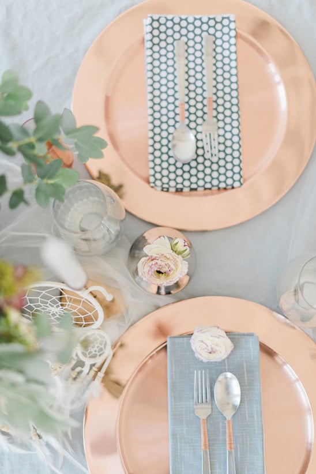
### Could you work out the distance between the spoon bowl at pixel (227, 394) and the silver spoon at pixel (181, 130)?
36.1 cm

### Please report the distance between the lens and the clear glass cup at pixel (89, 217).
95.8 cm

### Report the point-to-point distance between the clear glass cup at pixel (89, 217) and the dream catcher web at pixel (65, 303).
12.0 cm

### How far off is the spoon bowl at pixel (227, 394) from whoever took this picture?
93.3 cm

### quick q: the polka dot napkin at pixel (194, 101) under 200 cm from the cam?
yes

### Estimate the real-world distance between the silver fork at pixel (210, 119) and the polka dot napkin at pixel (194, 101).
3.7 cm

